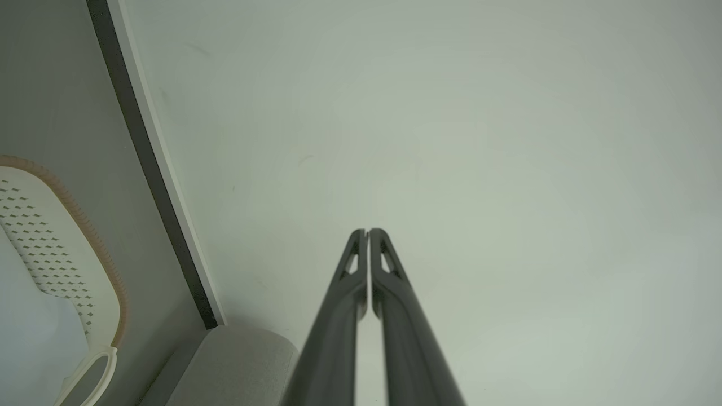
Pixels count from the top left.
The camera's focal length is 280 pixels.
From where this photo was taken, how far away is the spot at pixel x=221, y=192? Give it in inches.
About 24.9 inches.

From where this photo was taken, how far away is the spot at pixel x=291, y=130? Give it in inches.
About 22.0 inches.

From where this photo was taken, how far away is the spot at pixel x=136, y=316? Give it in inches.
About 23.1 inches.

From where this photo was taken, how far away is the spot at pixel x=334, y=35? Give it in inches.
About 18.8 inches.

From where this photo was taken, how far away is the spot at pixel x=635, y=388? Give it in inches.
About 37.3 inches.

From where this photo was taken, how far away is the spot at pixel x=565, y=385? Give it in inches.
About 37.8 inches.

